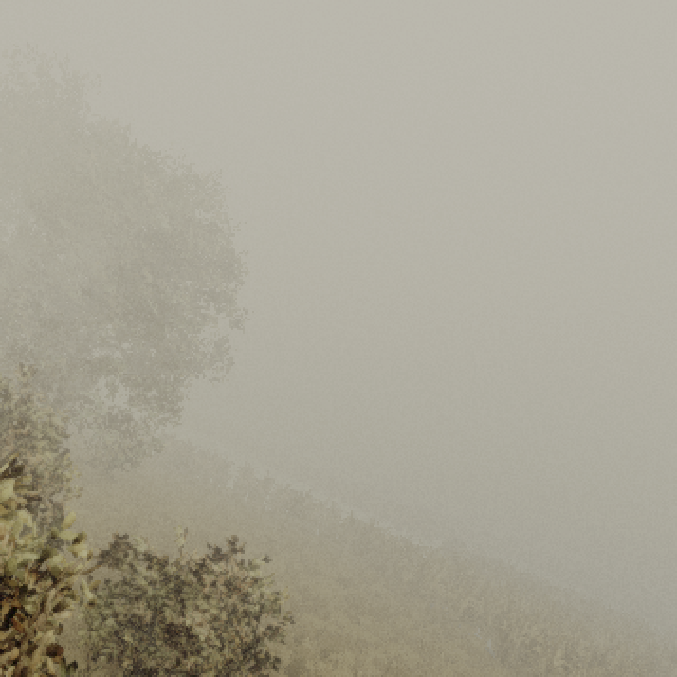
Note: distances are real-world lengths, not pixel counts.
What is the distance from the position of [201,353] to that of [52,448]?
12976mm

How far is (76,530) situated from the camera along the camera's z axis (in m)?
15.6

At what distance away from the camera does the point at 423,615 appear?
21.0 meters

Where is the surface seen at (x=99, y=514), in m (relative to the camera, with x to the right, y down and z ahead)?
(-6.63, 4.90, 16.52)

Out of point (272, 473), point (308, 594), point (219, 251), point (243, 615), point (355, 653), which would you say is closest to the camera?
point (243, 615)

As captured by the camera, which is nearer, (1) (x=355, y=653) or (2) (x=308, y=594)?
(1) (x=355, y=653)

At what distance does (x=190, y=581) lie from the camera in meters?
8.67

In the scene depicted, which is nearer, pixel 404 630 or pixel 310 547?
pixel 404 630

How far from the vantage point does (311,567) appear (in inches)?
825

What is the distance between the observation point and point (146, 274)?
19525 millimetres

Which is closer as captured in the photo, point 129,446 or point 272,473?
point 129,446

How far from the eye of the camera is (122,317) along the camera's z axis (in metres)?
19.5

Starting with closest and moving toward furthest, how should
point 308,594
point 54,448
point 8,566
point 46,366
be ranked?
1. point 8,566
2. point 54,448
3. point 308,594
4. point 46,366

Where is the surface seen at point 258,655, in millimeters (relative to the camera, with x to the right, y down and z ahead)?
(-1210, 4760, 9052)

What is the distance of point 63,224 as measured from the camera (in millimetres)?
20580

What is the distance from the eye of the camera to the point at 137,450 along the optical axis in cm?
2192

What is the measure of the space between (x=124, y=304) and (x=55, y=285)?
5806 millimetres

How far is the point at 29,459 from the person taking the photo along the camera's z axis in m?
9.31

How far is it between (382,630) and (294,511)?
14.2 meters

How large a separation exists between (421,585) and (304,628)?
1256 centimetres

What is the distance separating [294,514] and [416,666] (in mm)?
16138

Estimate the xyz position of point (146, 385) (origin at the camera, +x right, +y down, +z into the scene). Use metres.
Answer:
(-6.47, 1.62, 20.13)

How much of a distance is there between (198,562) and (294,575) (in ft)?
37.6
